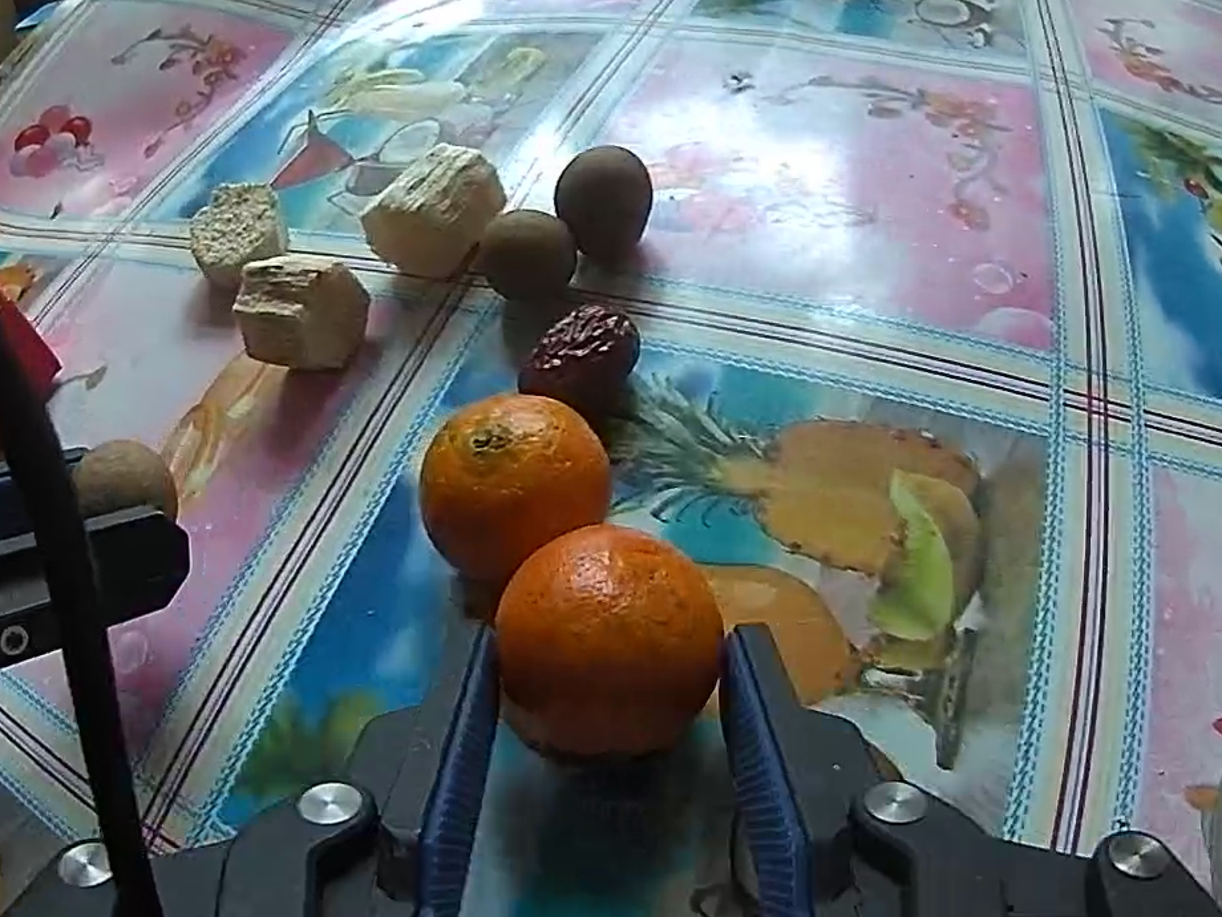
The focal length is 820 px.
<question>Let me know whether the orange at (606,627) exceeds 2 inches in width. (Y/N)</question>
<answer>N</answer>
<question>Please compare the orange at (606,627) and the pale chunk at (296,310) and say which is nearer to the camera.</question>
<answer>The orange is closer to the camera.</answer>
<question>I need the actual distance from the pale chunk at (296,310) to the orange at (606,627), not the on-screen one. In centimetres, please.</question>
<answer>It comes to 10.4 centimetres.</answer>
